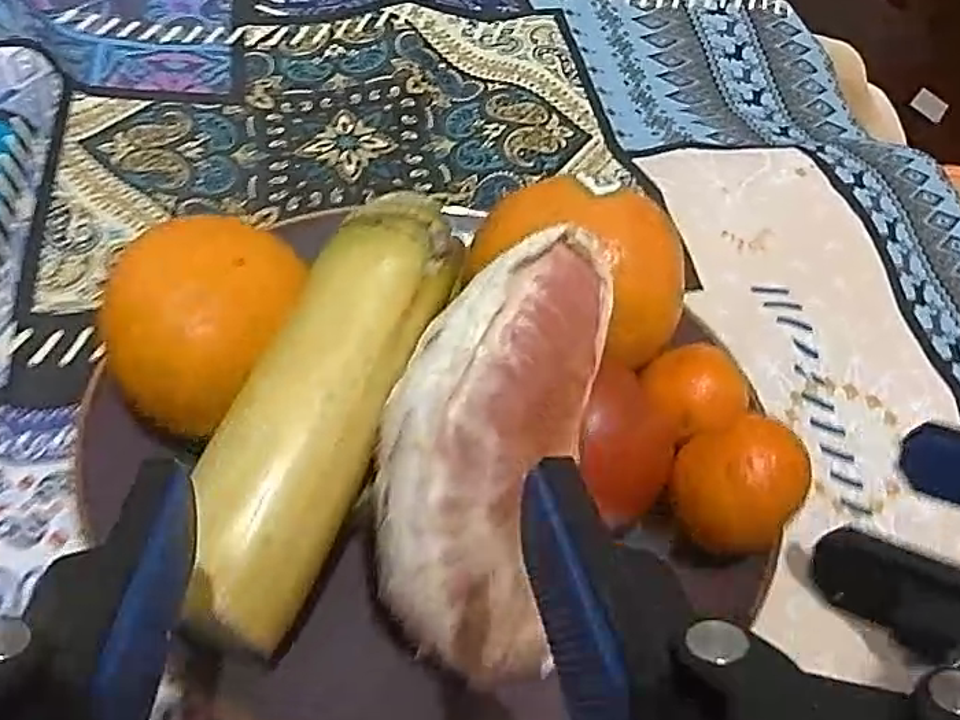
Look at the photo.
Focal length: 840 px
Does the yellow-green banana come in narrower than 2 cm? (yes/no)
No.

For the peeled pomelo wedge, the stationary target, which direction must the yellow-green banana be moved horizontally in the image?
Right.

